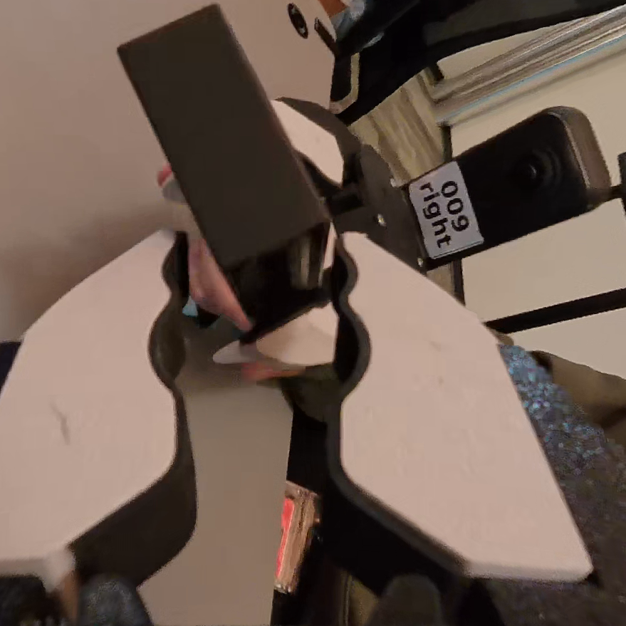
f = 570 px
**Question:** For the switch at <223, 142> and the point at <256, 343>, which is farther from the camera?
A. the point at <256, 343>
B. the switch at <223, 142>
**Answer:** A

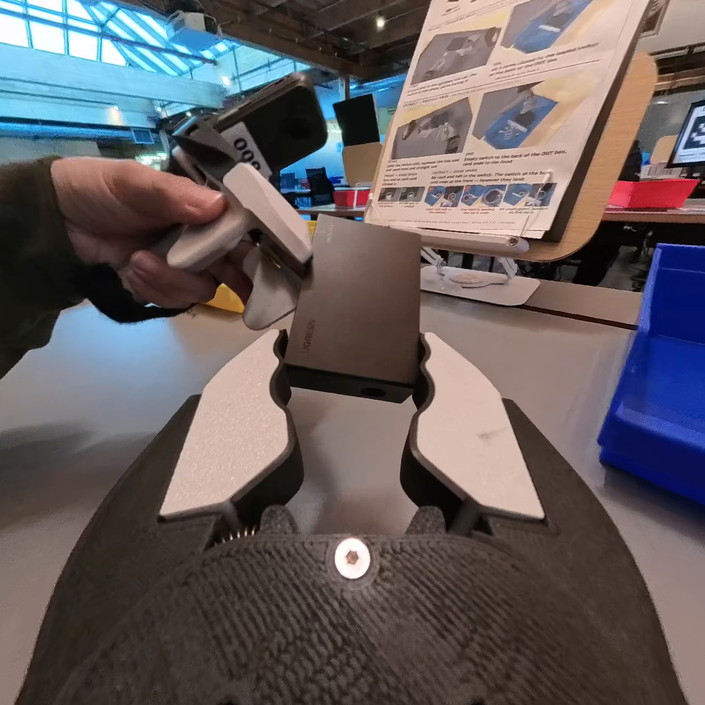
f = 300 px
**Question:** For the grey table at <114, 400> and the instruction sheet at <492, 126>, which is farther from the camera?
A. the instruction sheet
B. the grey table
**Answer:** A

